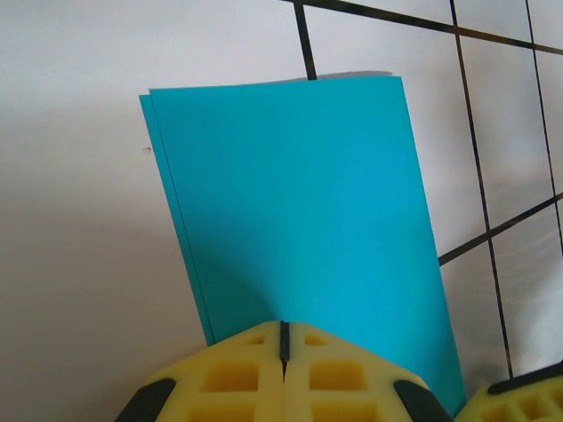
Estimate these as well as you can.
**Question:** Depth of pixel (268,213) from the viewer? Round it. Tell me briefly.
**Answer:** It's roughly 10 cm from the lens.

**Question:** Give me the direct distance from pixel (333,362) to pixel (213,226). Round it. Tell me briefly.
**Answer:** Somewhere around 4 cm.

**Question:** Is it the case that pixel (266,306) lies farther from the camera than pixel (42,296)?
**Answer:** Yes

**Question:** Distance of pixel (308,327) from camera < 4 cm?
**Answer:** No

**Question:** Less than 20 cm between the lens and pixel (377,260)?
**Answer:** Yes

**Question:** i need the depth for pixel (213,226)
Round it. Tell me briefly.
**Answer:** About 9 cm.

